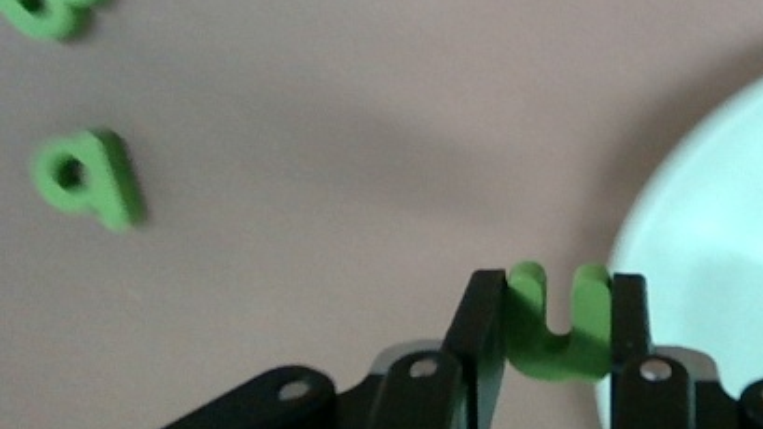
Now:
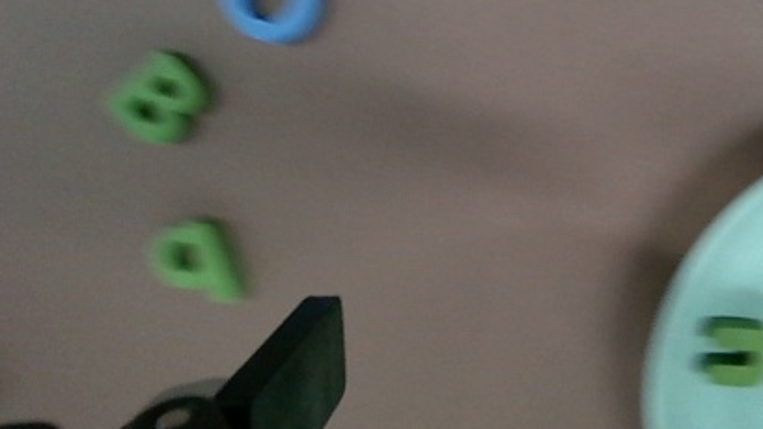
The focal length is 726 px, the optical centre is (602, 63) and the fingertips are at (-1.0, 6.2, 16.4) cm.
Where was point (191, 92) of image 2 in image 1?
out of view
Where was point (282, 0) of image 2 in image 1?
out of view
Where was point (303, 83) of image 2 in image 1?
out of view
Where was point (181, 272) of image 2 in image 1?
[67, 191]
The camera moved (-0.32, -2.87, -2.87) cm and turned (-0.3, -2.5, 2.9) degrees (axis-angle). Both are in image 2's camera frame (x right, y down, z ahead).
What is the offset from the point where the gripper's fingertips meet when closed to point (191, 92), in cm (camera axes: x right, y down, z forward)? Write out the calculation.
Same point in image 1: out of view, so can't triangulate
Depth ~ 25.6 cm
Right of the camera ~ -14.7 cm
Down from the camera ~ 1.0 cm
From the fingertips = (right, down, depth) - fingertips = (-14.7, 1.0, 25.6) - (-1.0, 6.2, 16.4) = (-13.7, -5.2, 9.2) cm
Would the fingertips close on that exact spot? no
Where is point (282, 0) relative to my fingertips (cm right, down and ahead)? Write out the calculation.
Same point in image 1: out of view, so can't triangulate
Depth ~ 25.5 cm
Right of the camera = (x - centre x) * depth / focal length = (282 - 602) * 25.5 / 726 = -11.2 cm
Down from the camera = (y - centre y) * depth / focal length = (0 - 63) * 25.5 / 726 = -2.2 cm
From the fingertips = (right, down, depth) - fingertips = (-11.2, -2.2, 25.5) - (-1.0, 6.2, 16.4) = (-10.2, -8.4, 9.1) cm
Would the fingertips close on that exact spot? no
